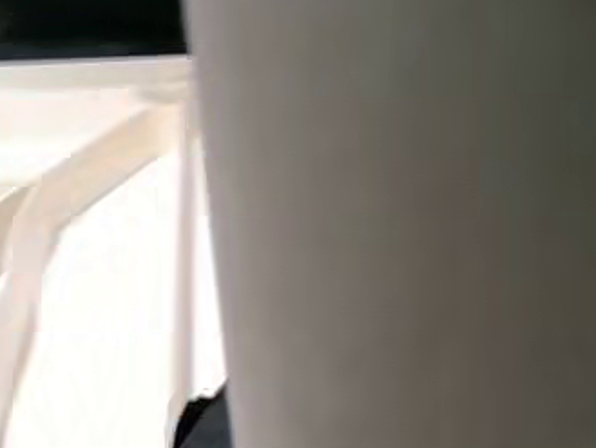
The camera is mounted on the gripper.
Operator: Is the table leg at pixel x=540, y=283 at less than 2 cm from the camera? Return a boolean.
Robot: False
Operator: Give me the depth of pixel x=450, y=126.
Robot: Roughly 4.5 cm.
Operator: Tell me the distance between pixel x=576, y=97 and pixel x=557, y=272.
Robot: Roughly 1.1 cm.
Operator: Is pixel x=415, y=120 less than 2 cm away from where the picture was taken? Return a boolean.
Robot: False
